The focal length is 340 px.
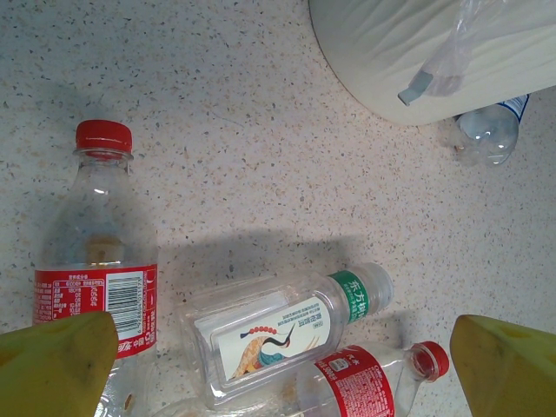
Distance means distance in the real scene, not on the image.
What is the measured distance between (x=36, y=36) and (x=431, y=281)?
393 millimetres

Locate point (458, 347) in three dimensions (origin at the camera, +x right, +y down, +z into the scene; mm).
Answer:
(49, 38, 90)

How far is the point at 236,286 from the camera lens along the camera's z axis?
25.9 cm

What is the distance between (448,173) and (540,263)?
202 mm

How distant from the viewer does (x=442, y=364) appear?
28.5 centimetres

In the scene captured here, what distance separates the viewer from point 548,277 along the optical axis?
17.62 inches

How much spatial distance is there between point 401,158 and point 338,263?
0.134m

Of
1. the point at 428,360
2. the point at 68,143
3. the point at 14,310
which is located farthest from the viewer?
the point at 428,360

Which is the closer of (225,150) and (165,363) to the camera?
(165,363)

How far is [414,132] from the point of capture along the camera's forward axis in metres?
0.363

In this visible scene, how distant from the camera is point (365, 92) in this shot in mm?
314

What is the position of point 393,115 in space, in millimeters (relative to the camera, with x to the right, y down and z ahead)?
(114, -92, 333)

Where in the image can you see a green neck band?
(353, 295)

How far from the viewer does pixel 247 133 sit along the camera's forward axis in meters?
0.277

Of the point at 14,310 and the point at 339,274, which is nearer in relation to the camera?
the point at 14,310

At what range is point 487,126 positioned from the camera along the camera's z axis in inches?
13.75

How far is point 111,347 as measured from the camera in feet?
0.301
